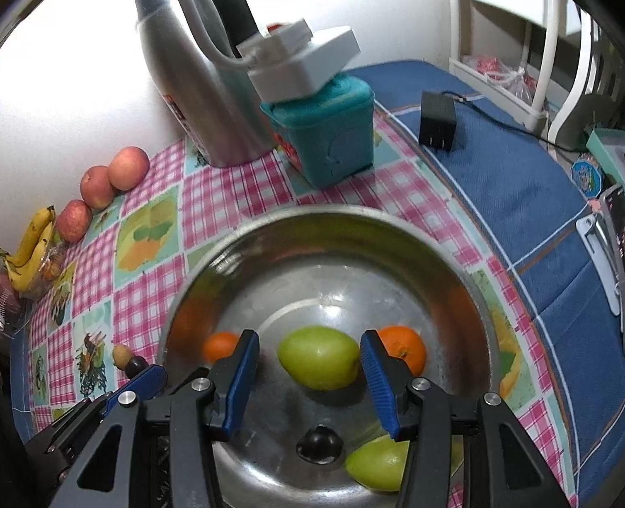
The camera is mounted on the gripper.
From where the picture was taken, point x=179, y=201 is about 27.9cm away.
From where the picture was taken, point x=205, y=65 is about 17.7cm away.
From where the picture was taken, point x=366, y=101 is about 17.0cm away.
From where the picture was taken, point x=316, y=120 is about 16.7cm away.
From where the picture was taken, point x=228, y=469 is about 12.8cm away.
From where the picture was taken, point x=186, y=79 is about 18.4cm away.
